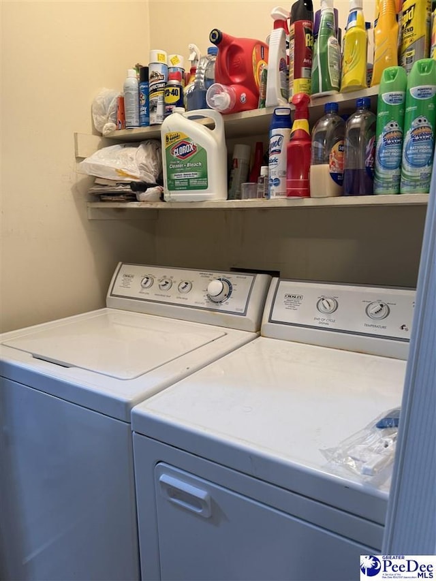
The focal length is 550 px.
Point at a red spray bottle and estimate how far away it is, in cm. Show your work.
Pixel: (300, 150)
Endpoints: (297, 196), (302, 92)
Size in pixels = √((302 − 297)² + (196 − 92)²) = 104 px
Real size ≈ 25.3 cm
Distance from the camera = focal length × real size ÷ size in pixels = 550 × 25.3 ÷ 104 = 133.8 cm
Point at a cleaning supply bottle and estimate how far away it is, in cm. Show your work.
Pixel: (389, 130)
Endpoints: (385, 193), (394, 67)
Size in pixels = √((394 − 385)² + (193 − 67)²) = 126 px
Real size ≈ 28.0 cm
Distance from the camera = focal length × real size ÷ size in pixels = 550 × 28.0 ÷ 126 = 122.2 cm
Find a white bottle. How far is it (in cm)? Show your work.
Pixel: (277, 63)
Endpoints: (276, 105), (279, 8)
Size in pixels = √((279 − 276)² + (105 − 8)²) = 97 px
Real size ≈ 24.2 cm
Distance from the camera = focal length × real size ÷ size in pixels = 550 × 24.2 ÷ 97 = 137.2 cm
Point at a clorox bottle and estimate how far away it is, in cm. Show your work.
Pixel: (193, 157)
Endpoints: (190, 111), (197, 201)
Size in pixels = √((197 − 190)² + (201 − 111)²) = 90 px
Real size ≈ 25.0 cm
Distance from the camera = focal length × real size ÷ size in pixels = 550 × 25.0 ÷ 90 = 152.8 cm
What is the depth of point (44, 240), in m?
1.680
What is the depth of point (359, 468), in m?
0.938
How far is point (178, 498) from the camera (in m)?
1.089
